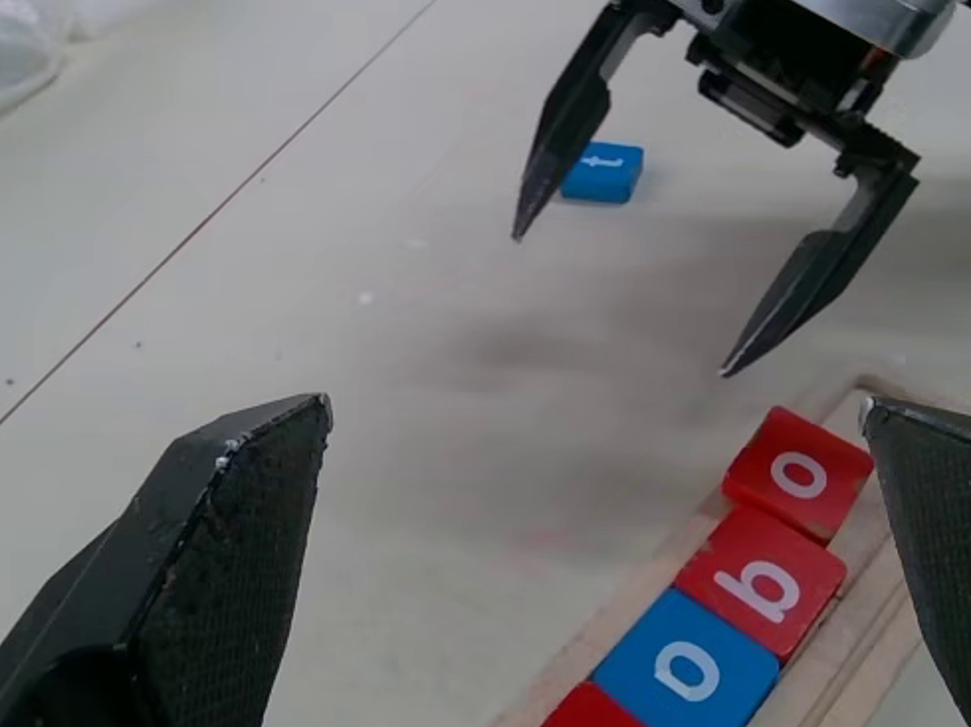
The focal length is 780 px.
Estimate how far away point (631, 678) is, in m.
0.178
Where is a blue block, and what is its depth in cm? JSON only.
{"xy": [607, 173], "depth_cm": 31.7}
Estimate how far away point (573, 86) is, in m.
0.222
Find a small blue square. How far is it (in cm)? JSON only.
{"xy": [686, 672], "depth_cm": 17.6}
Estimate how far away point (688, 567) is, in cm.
19.4
